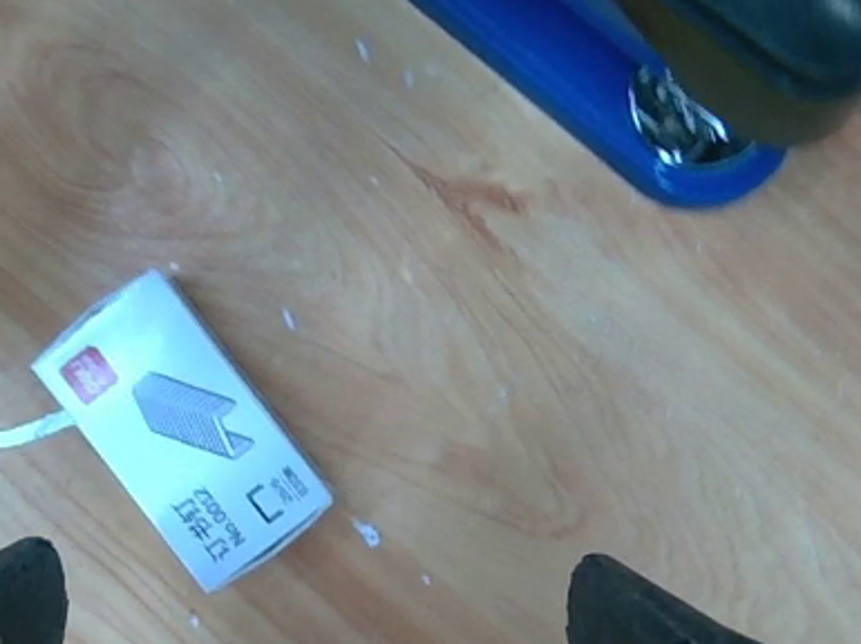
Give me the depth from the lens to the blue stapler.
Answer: approx. 5.4 inches
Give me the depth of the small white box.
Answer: approx. 7.0 inches
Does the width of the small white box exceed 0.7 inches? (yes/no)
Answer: yes
